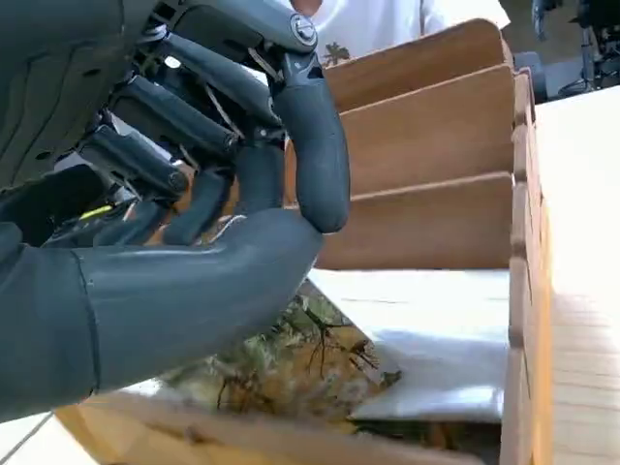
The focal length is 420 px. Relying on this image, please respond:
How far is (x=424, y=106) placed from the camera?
0.188m

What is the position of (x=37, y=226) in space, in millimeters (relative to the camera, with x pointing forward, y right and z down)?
(657, -442, -10)

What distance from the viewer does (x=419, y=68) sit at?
0.675ft

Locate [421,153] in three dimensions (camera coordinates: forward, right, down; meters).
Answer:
(0.197, 0.052, -0.037)

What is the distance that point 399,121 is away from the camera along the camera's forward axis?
0.195 meters

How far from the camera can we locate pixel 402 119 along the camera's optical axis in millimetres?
194

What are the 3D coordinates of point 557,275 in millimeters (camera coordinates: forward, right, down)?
(224, 131, 23)

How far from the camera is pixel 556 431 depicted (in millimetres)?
150

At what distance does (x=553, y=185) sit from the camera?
305 millimetres

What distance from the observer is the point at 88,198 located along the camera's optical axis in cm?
72.2

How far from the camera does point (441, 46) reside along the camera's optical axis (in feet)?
0.649

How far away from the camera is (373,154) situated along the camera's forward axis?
207 mm
